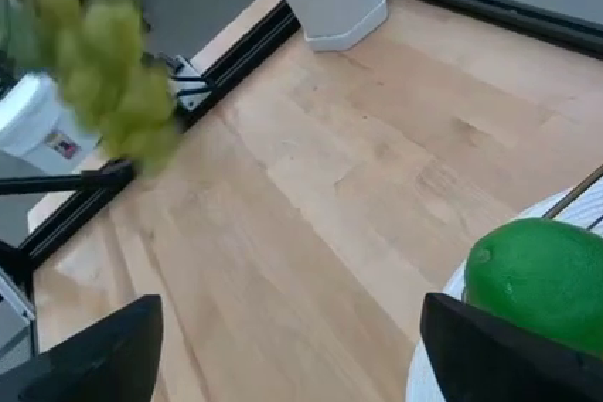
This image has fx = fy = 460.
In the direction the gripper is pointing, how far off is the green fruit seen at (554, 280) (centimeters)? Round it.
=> Approximately 8 cm.
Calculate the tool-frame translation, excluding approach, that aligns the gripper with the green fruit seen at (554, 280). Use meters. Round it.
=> Go 0.12 m right and 0.03 m down.
